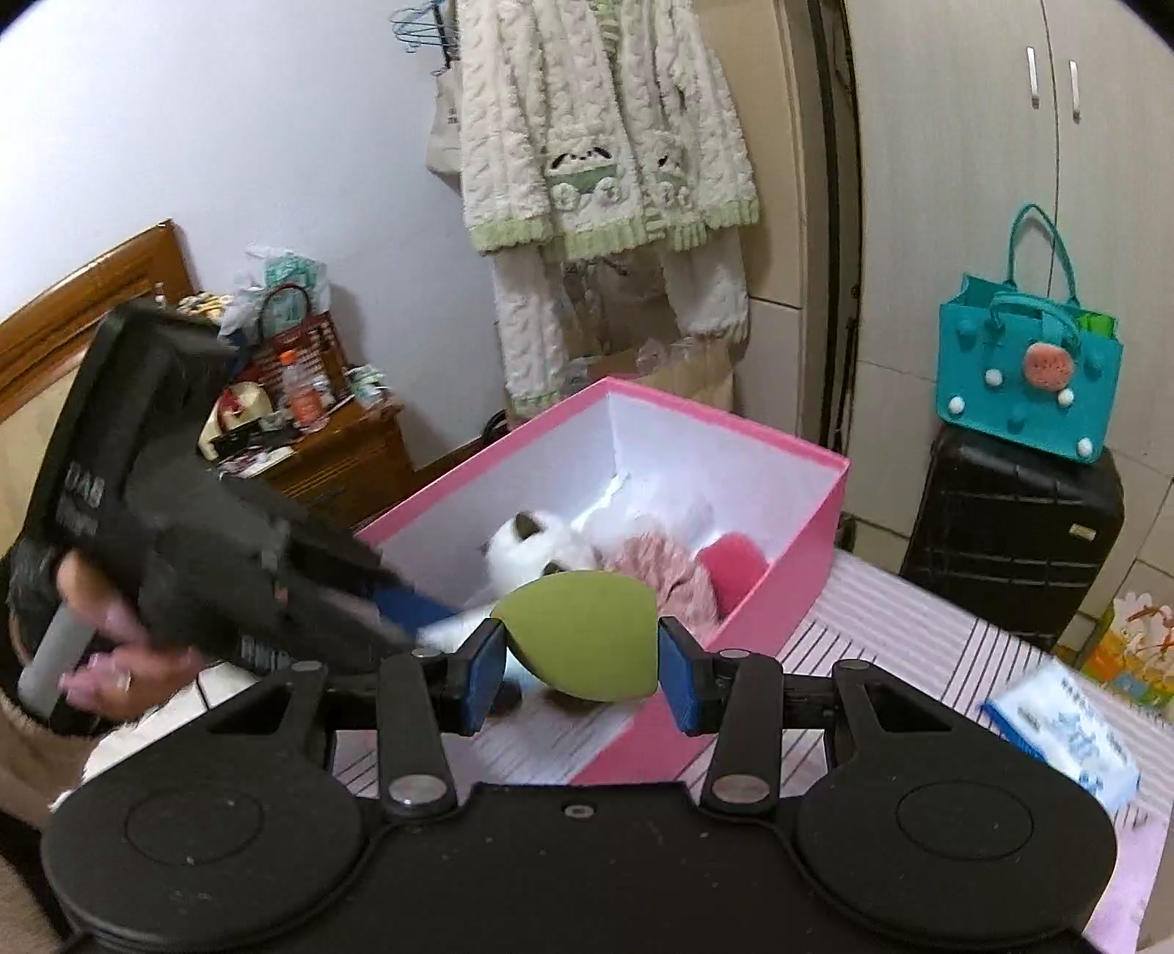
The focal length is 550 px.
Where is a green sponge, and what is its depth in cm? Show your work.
Pixel: (585, 627)
Opposite edges: (574, 695), (575, 571)
Size in the image = sqrt((575 - 574)^2 + (695 - 571)^2) = 124 px
True size ≈ 3.5 cm
Depth = focal length * true size / size in the image = 550 * 3.5 / 124 = 15.5 cm
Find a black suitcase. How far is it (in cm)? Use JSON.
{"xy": [1017, 528], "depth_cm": 63.2}
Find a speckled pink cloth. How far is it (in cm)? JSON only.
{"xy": [650, 558], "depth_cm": 34.7}
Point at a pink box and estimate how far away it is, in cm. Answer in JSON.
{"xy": [768, 485], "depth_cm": 35.4}
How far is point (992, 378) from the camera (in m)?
0.60
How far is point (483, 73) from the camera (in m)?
0.63
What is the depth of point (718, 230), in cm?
99.6
